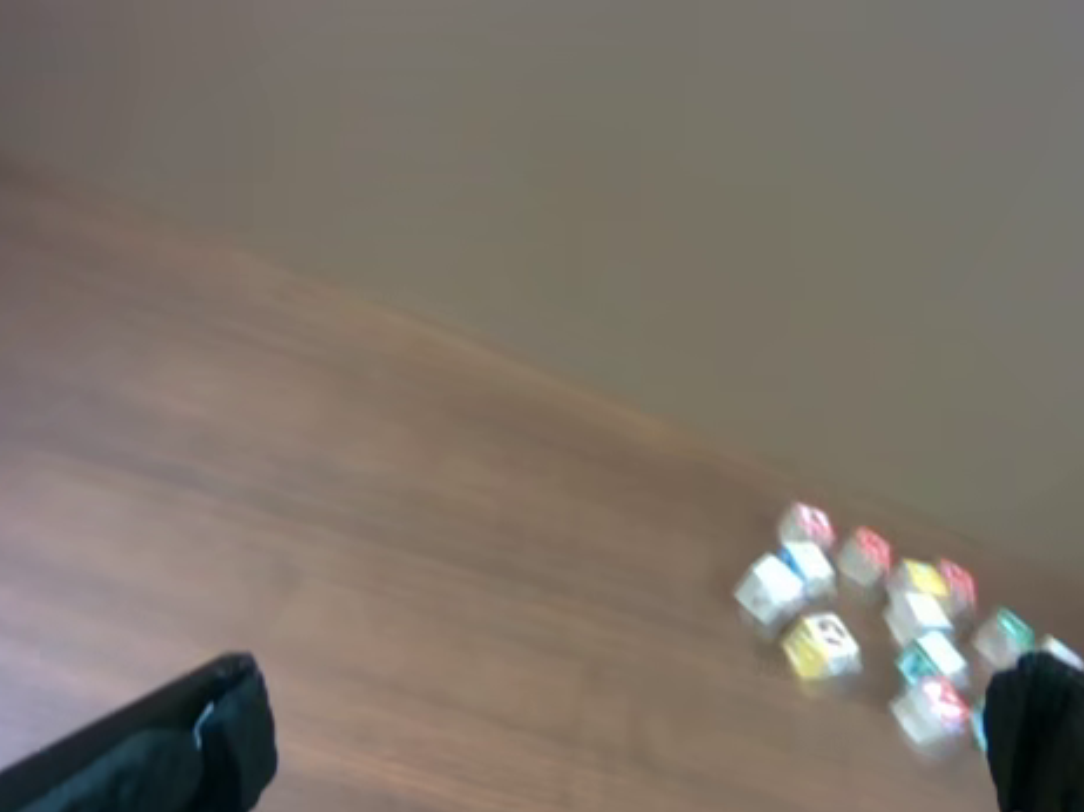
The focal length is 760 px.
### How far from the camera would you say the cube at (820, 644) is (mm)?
Looks like 485mm.

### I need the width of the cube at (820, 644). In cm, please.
Close to 4.4cm.

